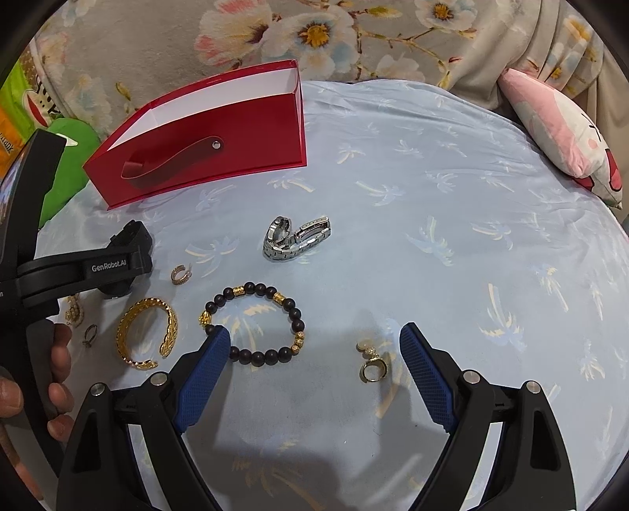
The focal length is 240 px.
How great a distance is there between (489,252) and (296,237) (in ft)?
0.55

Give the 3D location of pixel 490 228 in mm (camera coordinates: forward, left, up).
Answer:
(192, -169, 34)

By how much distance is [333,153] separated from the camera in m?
0.29

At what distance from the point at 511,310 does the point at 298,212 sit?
0.20m

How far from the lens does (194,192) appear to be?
26.2 centimetres

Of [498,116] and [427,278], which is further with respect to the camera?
[498,116]

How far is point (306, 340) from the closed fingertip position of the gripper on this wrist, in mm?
17

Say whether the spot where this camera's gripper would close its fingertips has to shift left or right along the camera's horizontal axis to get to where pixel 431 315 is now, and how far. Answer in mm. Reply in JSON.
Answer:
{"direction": "right", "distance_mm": 75}

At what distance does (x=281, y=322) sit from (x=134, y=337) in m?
0.12

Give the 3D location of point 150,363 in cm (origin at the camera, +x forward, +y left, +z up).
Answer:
(12.8, 11.3, -6.7)

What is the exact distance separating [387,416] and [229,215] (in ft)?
0.69

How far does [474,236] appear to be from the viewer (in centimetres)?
18.6

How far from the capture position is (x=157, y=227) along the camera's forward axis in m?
0.23

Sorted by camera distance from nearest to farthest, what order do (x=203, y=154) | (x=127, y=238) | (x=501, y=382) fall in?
(x=501, y=382) → (x=127, y=238) → (x=203, y=154)

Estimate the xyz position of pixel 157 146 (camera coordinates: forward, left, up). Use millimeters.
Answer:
(219, 188, 140)

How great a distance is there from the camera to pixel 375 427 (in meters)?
0.11

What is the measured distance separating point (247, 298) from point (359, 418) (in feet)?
0.35

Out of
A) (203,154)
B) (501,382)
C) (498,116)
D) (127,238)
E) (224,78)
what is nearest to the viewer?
(501,382)

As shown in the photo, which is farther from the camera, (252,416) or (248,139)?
(248,139)

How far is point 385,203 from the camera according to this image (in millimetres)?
219

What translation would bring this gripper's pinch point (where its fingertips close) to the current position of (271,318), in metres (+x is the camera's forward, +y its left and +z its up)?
(0.024, 0.030, 0.001)

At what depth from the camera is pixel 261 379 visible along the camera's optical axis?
0.421 ft

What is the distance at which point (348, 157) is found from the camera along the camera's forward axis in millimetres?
280

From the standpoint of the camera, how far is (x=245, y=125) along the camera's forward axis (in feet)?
0.72

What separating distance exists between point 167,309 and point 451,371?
0.18 m

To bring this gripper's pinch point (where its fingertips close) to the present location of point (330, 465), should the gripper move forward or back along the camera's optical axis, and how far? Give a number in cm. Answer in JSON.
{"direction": "back", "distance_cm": 3.5}

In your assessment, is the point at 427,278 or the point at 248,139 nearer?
the point at 427,278
